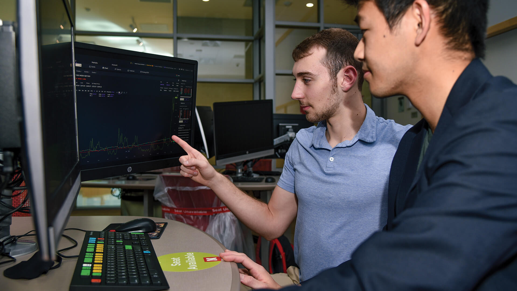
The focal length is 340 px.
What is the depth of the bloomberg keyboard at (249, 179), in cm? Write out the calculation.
Endpoints: (232, 179), (263, 179)
Real span ≈ 24.1 cm
Span in the image = 263 − 232 = 31 px
Depth = focal length × real span / span in the image = 340 × 24.1 / 31 = 264.3 cm
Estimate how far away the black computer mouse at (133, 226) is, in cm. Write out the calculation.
Endpoints: (116, 227), (155, 229)
Real span ≈ 12.3 cm
Span in the image = √((155 − 116)² + (229 − 227)²) = 39 px
Depth = focal length × real span / span in the image = 340 × 12.3 / 39 = 107.2 cm
